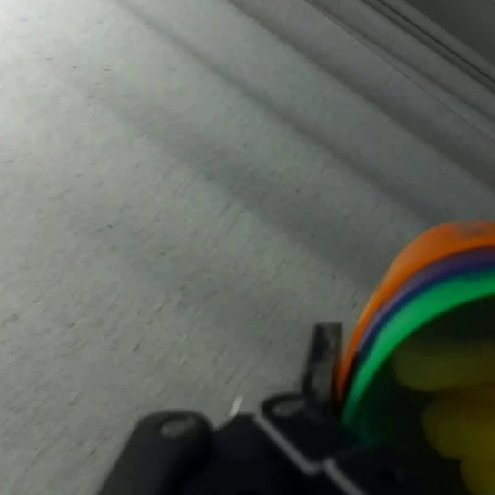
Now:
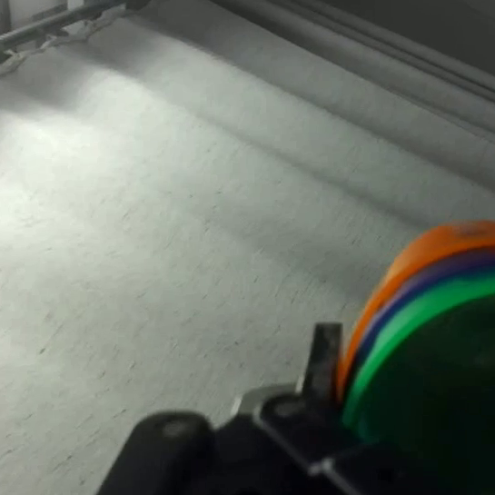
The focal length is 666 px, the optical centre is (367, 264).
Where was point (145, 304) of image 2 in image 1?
[11, 173]
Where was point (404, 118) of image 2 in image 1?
[314, 29]
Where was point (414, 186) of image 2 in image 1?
[315, 99]
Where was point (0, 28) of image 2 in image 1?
out of view
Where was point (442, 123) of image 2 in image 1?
[352, 41]
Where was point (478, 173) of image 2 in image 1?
[380, 97]
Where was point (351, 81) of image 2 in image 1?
out of view
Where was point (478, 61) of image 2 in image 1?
out of view
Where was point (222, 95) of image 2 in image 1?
out of view
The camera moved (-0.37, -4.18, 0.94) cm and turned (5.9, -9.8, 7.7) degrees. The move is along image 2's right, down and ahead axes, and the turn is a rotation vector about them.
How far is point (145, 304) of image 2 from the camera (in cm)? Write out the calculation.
In image 1: (11, 173)
Lens distortion: small
With the camera's turn undone = (11, 173) rotated by (-5.9, 9.8, -7.7) degrees = (144, 283)
Parallax in y = 283 − 304 = -21 px
Pixels from centre = 283 − 264 = 19 px
Depth = (focal length × move down − pixels from centre × move ahead) / parallax = (666 × (-4.18) − 19 × 0.94) / (-21) = (-2783.88 − 17.86) / (-21) = -2801.74 / (-21) = 133.4 cm
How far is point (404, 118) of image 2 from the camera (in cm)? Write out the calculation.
In image 1: (314, 29)
Lens distortion: small
With the camera's turn undone = (314, 29) rotated by (-5.9, 9.8, -7.7) degrees = (402, 105)
Parallax in y = 105 − 118 = -13 px
Pixels from centre = 105 − 264 = -159 px
Depth = (focal length × move down − pixels from centre × move ahead) / parallax = (666 × (-4.18) − (-159) × 0.94) / (-13) = (-2783.88 − (-149.46)) / (-13) = -2634.42 / (-13) = 202.6 cm
